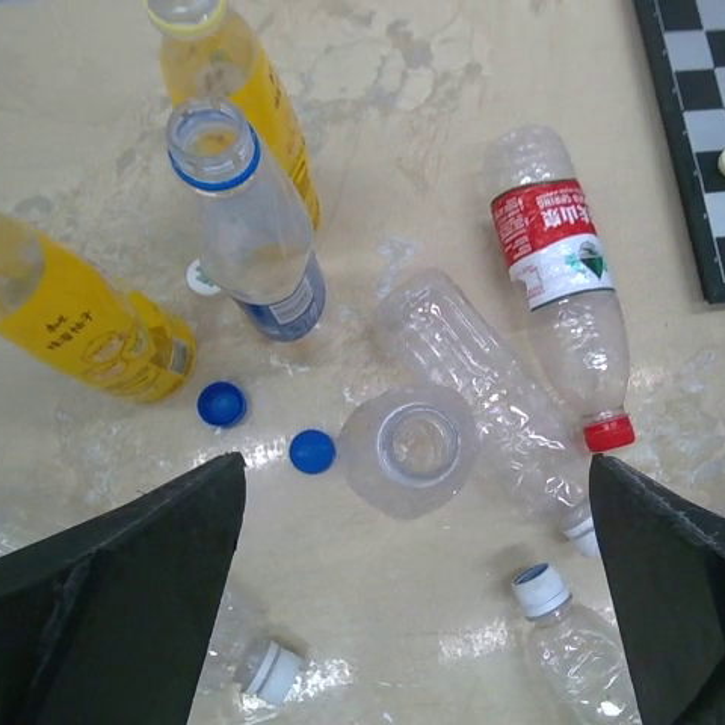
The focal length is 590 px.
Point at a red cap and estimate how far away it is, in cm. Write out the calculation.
Pixel: (610, 434)
Edges: (586, 440), (632, 428)
Apparent span = sqrt((632 - 586)**2 + (440 - 428)**2) = 48 px
Physical span ~ 3.0 cm
Distance from the camera = focal length * physical span / apparent span = 590 * 3.0 / 48 = 36.9 cm
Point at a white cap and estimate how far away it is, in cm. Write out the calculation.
Pixel: (539, 589)
Edges: (529, 568), (551, 611)
Apparent span = sqrt((551 - 529)**2 + (611 - 568)**2) = 48 px
Physical span ~ 2.8 cm
Distance from the camera = focal length * physical span / apparent span = 590 * 2.8 / 48 = 34.4 cm
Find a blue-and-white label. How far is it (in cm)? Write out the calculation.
Pixel: (284, 320)
Edges: (257, 326), (323, 284)
Apparent span = sqrt((323 - 257)**2 + (326 - 284)**2) = 78 px
Physical span ~ 4.3 cm
Distance from the camera = focal length * physical span / apparent span = 590 * 4.3 / 78 = 32.5 cm
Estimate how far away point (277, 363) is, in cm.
41.1
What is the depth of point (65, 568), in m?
0.078
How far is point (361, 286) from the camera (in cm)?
42.8
